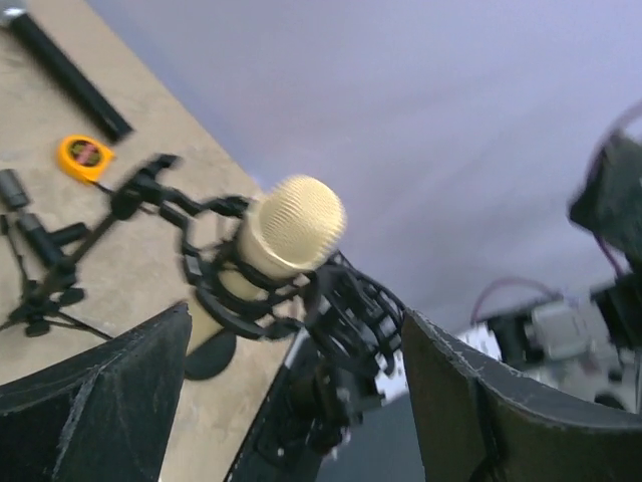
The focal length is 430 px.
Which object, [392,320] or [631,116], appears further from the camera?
[631,116]

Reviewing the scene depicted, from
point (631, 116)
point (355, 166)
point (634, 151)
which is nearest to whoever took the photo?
point (634, 151)

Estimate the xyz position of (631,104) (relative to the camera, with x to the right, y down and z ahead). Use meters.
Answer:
(0.407, -0.178, 0.560)

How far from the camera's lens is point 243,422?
22.47 inches

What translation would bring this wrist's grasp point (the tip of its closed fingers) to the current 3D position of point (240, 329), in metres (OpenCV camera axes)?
(-0.037, 0.025, 0.097)

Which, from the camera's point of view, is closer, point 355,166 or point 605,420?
point 605,420

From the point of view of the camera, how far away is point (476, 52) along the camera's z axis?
22.24 inches

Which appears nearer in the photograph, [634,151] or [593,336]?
[634,151]

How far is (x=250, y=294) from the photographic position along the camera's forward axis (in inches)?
10.25

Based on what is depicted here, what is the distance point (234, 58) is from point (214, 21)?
0.06 metres

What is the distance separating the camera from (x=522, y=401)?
0.07 metres

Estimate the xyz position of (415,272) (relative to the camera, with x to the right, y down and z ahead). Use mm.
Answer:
(180, 60, 819)

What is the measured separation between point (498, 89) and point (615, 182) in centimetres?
36.6

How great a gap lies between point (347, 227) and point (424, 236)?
14.1 cm

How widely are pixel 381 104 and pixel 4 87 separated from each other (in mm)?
496

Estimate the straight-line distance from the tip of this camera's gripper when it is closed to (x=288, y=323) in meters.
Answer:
0.12

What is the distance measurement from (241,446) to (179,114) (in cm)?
51.6

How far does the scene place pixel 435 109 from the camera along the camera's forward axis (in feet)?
2.06

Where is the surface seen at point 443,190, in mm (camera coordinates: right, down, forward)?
(199, -82, 700)

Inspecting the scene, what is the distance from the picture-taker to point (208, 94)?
0.72 meters

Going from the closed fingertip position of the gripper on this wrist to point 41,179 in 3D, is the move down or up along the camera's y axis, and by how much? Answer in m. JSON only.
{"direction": "up", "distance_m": 0.100}

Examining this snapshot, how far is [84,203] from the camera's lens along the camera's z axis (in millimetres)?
539

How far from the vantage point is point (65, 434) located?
72mm

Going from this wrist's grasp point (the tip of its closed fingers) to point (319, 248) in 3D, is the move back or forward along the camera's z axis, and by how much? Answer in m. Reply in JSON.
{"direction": "forward", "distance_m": 0.087}

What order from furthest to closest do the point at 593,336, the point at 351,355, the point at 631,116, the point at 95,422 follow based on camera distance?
the point at 631,116
the point at 593,336
the point at 351,355
the point at 95,422

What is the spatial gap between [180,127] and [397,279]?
0.48 meters

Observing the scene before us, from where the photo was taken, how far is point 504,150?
0.64 meters
